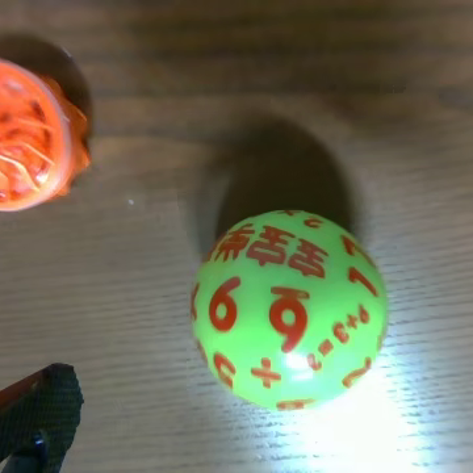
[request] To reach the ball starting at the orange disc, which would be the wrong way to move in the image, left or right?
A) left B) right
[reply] A
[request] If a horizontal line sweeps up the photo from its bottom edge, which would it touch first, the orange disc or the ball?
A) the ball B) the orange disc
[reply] A
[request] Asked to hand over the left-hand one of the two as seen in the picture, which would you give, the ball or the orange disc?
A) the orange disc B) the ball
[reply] A
